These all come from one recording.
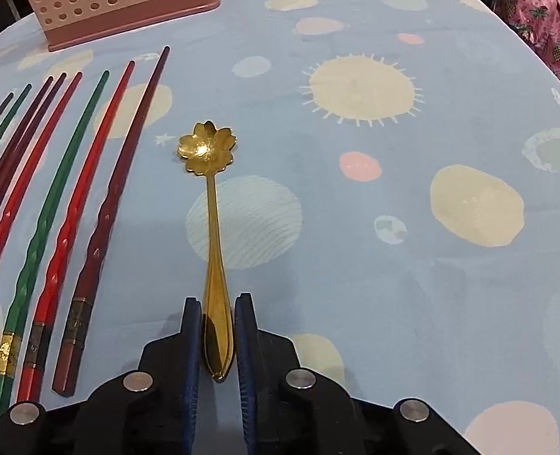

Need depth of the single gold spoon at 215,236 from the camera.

0.148 meters.

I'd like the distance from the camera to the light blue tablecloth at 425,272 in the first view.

0.132 meters.

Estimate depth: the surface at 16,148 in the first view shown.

0.199 meters.

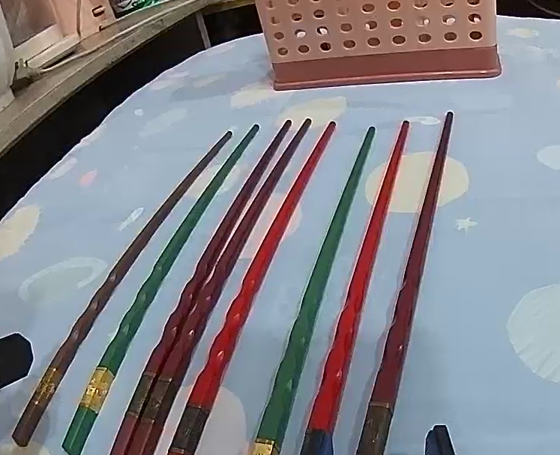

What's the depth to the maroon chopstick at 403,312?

0.163 meters.

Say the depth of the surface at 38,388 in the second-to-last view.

0.111 meters.

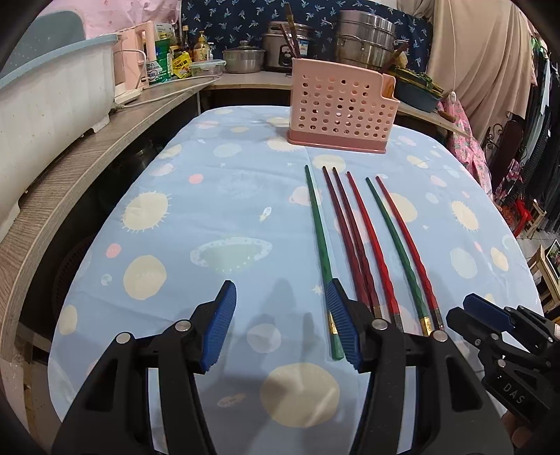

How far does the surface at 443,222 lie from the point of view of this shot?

0.236 meters.

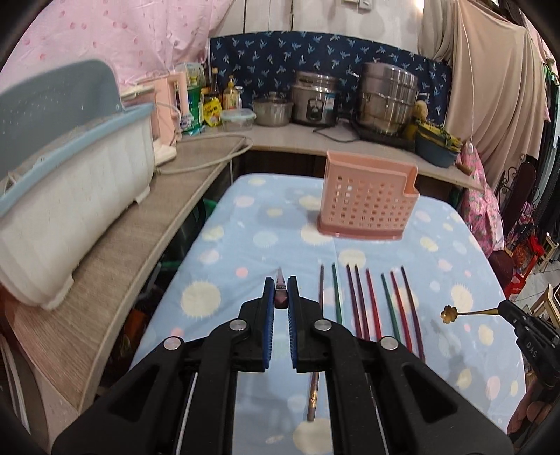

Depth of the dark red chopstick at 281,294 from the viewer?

0.116 meters.

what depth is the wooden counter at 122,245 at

0.270 meters.

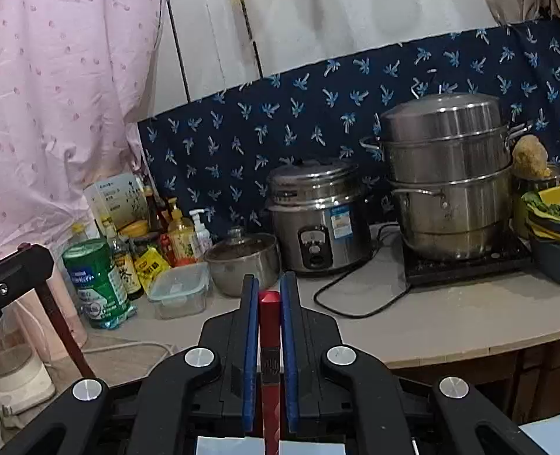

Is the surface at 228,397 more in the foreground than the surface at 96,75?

Yes.

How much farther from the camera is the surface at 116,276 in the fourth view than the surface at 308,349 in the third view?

0.088 meters.

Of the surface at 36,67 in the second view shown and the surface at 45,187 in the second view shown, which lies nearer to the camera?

The surface at 45,187 in the second view shown.

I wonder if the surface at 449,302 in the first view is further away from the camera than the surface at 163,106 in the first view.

No.

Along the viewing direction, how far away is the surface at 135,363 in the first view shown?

0.119 meters.

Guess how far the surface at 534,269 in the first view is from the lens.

0.127 meters.

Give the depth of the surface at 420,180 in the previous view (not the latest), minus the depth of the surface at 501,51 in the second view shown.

0.431 meters.

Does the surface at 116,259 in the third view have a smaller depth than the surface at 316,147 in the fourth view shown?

Yes.

